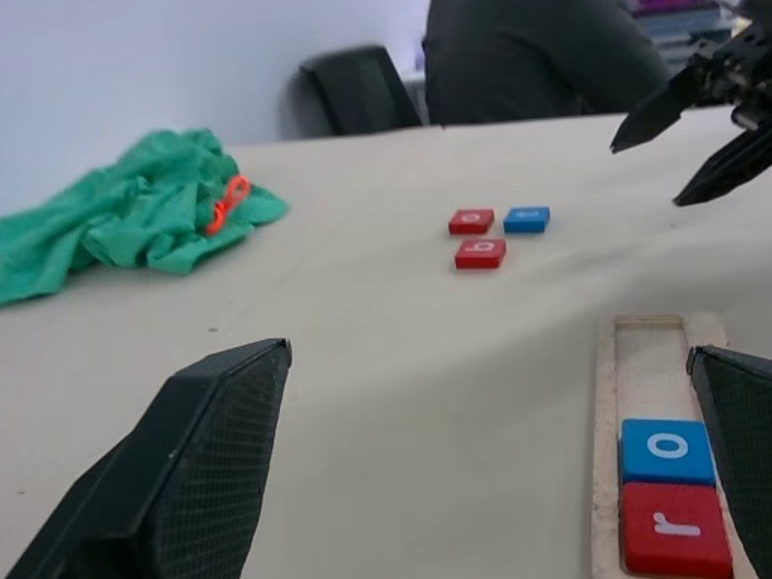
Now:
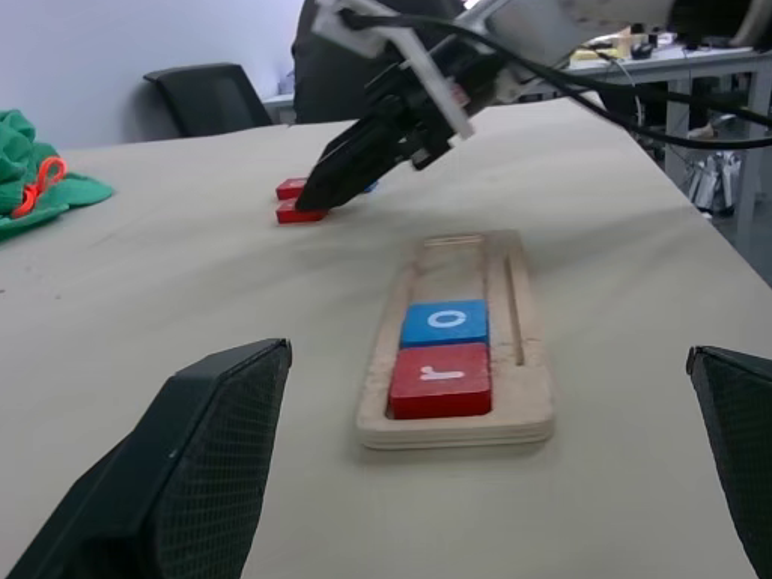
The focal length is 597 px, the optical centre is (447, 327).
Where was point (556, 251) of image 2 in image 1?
[765, 343]
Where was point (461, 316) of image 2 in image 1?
[682, 444]
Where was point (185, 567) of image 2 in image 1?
on the gripper
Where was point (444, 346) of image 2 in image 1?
[671, 486]
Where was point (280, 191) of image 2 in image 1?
[453, 227]
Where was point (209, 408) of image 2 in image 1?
on the gripper
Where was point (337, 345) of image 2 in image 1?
[546, 450]
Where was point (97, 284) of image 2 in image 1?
[294, 332]
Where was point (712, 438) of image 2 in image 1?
on the gripper
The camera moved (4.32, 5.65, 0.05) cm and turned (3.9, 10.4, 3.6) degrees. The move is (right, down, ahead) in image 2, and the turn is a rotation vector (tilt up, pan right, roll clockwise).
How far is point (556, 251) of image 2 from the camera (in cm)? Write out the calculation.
Match in image 1: (765, 343)
Lens distortion: small
Without the rotation = (765, 343) rotated by (-3.9, -10.4, -3.6) degrees = (639, 366)
Disparity in y = 366 - 251 = 115 px
Pixels from centre = 366 - 327 = 39 px
Depth = (focal length * move down - pixels from centre * move ahead) / disparity = (597 * 5.65 - 39 * 0.05) / 115 = (3373.05 - 1.95) / 115 = 3371.1 / 115 = 29.3 cm
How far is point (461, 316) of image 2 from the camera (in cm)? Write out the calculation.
Match in image 1: (682, 444)
Lens distortion: small
Without the rotation = (682, 444) rotated by (-3.9, -10.4, -3.6) degrees = (574, 468)
Disparity in y = 468 - 316 = 152 px
Pixels from centre = 468 - 327 = 141 px
Depth = (focal length * move down - pixels from centre * move ahead) / disparity = (597 * 5.65 - 141 * 0.05) / 152 = (3373.05 - 7.05) / 152 = 3366 / 152 = 22.1 cm
